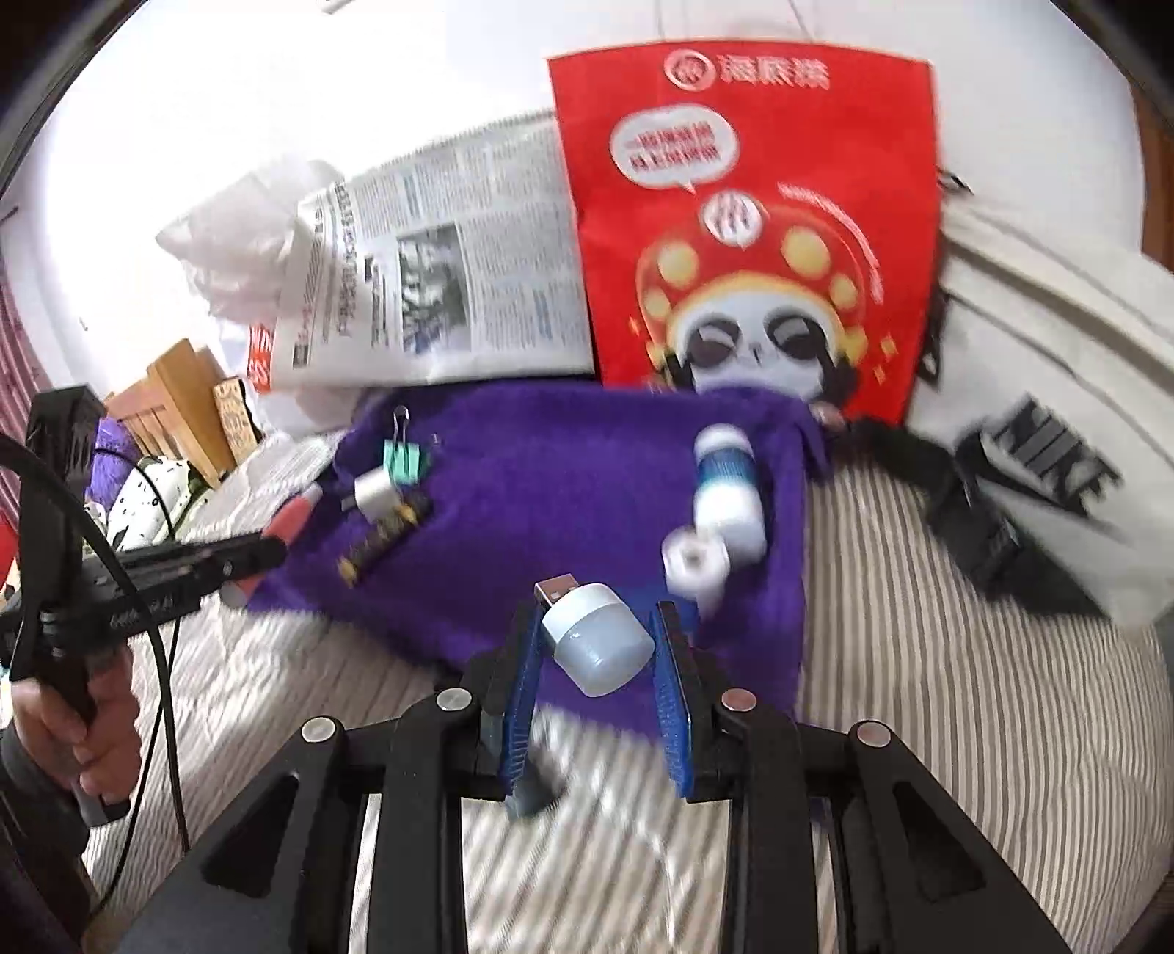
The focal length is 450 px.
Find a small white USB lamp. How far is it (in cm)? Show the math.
Position in the image: (599, 638)
Endpoints: (554, 655), (622, 601)
Apparent size = sqrt((622 - 554)^2 + (655 - 601)^2) = 87 px
True size ≈ 2.2 cm
Depth = focal length * true size / apparent size = 450 * 2.2 / 87 = 11.4 cm
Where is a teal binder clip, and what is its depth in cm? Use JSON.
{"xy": [402, 464], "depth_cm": 32.1}
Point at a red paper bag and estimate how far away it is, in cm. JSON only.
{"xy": [748, 219], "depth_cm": 21.6}
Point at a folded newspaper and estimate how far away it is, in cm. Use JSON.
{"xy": [439, 287], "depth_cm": 30.9}
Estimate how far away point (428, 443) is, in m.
0.353
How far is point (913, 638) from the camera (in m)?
0.180
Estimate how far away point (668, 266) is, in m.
0.253
